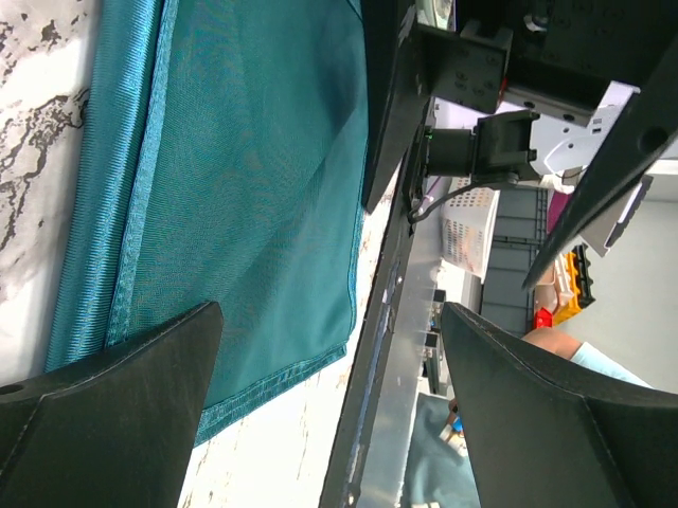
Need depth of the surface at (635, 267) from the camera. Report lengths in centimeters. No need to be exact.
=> Around 266 centimeters.
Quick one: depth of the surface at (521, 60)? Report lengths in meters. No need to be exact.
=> It's roughly 0.20 meters from the lens.
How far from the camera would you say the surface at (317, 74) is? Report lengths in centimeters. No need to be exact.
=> Roughly 22 centimeters from the viewpoint.
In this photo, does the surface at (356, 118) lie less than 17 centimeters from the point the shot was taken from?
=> No.
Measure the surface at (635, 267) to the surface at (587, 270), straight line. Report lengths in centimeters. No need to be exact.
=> Estimated: 46 centimeters.
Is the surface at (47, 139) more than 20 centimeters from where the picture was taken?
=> No.
